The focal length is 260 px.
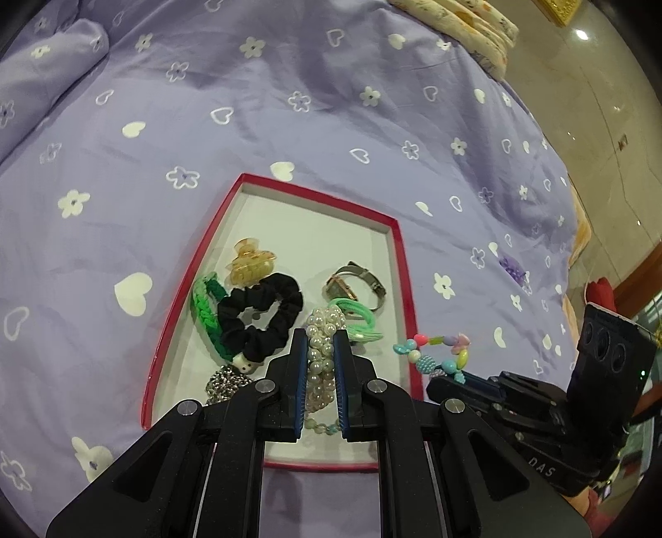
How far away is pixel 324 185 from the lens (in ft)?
1.17

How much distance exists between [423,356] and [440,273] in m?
0.23

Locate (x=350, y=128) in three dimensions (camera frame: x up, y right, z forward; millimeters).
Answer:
(270, 58, 422)

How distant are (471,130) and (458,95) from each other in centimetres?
9.1

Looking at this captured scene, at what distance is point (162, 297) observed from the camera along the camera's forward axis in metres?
0.19

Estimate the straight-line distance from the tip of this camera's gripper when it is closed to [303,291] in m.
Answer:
0.12

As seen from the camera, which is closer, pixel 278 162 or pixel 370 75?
pixel 278 162

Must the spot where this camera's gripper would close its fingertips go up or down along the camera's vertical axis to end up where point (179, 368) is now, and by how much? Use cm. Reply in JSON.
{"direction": "down", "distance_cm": 4.0}

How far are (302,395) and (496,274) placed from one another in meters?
0.50

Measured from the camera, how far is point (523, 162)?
0.48 m

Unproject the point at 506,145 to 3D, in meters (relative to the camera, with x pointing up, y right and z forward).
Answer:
(0.320, 0.473, 0.458)

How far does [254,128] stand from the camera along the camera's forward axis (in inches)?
13.45

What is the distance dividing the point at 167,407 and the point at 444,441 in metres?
0.18

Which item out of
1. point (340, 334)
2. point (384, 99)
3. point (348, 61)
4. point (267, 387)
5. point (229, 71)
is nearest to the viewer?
point (267, 387)

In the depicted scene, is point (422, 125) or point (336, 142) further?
point (422, 125)

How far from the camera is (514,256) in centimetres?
55.5

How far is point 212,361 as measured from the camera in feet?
0.59

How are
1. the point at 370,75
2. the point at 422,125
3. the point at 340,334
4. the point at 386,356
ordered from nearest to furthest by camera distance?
1. the point at 340,334
2. the point at 386,356
3. the point at 370,75
4. the point at 422,125

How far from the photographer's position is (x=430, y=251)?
0.36 m

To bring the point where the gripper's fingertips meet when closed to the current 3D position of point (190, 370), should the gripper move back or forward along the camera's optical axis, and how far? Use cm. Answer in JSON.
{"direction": "forward", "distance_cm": 3.9}

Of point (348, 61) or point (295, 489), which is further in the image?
point (348, 61)

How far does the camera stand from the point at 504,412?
4.15 inches

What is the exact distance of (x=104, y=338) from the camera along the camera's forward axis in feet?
0.47

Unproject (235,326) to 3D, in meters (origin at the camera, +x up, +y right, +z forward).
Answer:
(-0.041, -0.064, 0.184)

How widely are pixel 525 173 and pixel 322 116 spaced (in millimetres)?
575

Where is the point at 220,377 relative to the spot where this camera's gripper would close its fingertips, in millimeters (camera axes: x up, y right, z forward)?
(-45, -75, 42)

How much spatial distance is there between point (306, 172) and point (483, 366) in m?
0.38
